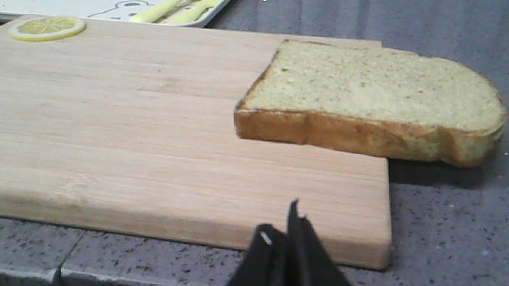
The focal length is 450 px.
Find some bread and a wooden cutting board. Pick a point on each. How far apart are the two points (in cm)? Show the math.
Bread: pixel (376, 98), depth ≈ 25.7 cm
Wooden cutting board: pixel (123, 124), depth ≈ 26.0 cm
Gap in the image plane ≈ 14.4 cm
Depth gap = 26.0 − 25.7 = 0.3 cm
Straight-line distance = √(gap in the image plane² + depth gap²) = √(14.4² + 0.3²) = 14.4 cm
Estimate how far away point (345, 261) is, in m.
0.193
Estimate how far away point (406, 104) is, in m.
0.251
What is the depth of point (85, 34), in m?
0.386
